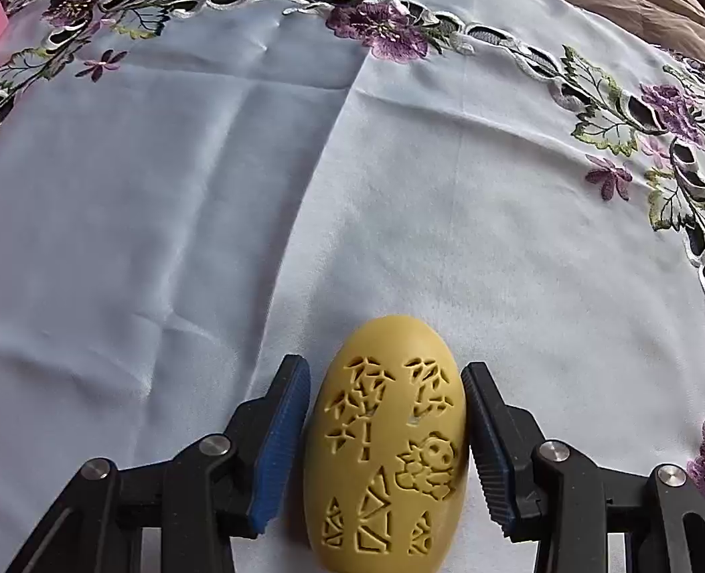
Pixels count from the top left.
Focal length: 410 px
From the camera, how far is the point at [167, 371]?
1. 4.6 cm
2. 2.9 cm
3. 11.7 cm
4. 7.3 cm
3
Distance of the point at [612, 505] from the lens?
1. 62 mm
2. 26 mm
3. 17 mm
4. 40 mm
1
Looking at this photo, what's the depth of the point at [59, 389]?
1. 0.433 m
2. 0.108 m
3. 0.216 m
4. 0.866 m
2
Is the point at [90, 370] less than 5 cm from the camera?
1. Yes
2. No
2
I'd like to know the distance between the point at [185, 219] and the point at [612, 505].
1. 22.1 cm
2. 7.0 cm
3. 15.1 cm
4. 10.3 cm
3
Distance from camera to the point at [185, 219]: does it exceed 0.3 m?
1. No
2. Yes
1
